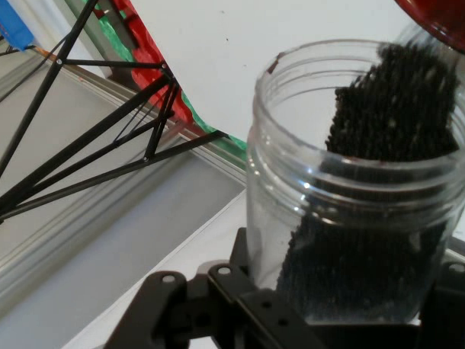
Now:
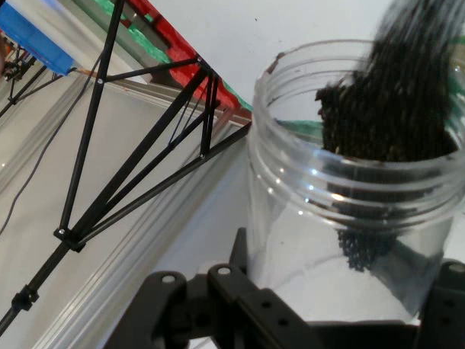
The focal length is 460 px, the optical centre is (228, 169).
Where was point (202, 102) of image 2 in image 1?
[156, 109]
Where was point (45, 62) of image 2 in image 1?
[3, 33]
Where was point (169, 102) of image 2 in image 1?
[122, 101]
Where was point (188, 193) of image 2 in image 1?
[122, 194]
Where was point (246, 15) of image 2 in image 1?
[219, 34]
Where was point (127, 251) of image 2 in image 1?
[45, 239]
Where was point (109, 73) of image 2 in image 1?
[70, 57]
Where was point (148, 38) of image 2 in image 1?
[117, 33]
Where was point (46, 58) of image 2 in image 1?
[5, 28]
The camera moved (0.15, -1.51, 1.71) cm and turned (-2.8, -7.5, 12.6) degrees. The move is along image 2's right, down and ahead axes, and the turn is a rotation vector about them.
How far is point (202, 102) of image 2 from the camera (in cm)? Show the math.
Same point in image 1: (156, 109)
Lens distortion: small
With the camera's turn undone = (156, 109) rotated by (2.8, 7.5, -12.6) degrees = (202, 98)
Shift in y = 98 - 102 = -4 px, too small to triangulate
Estimated depth: about 131.4 cm
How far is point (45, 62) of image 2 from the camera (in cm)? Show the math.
Same point in image 1: (3, 33)
Lens distortion: small
With the camera's turn undone = (3, 33) rotated by (2.8, 7.5, -12.6) degrees = (46, 61)
Shift in x = 46 - 45 = 1 px, too small to triangulate
Estimated depth: about 207.4 cm
